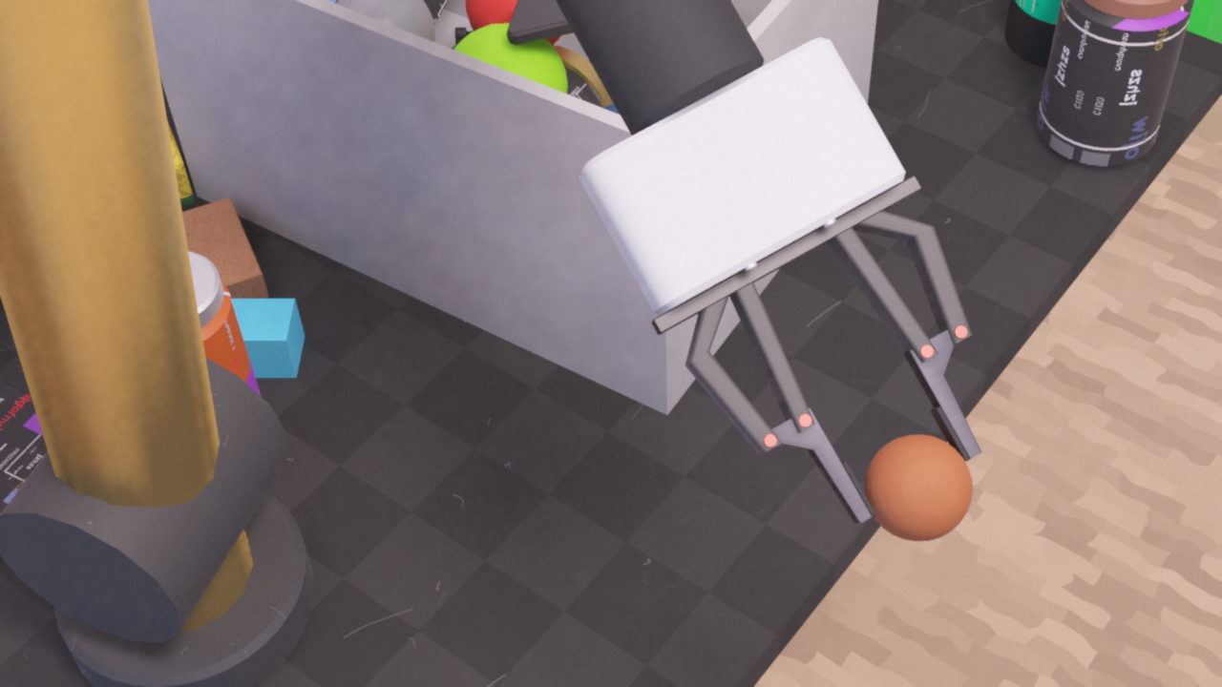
To grasp the ball seen at (918, 488), the gripper must open about 0.039 m.
The camera's distance to the ball seen at (918, 488) comes out to 0.604 m.
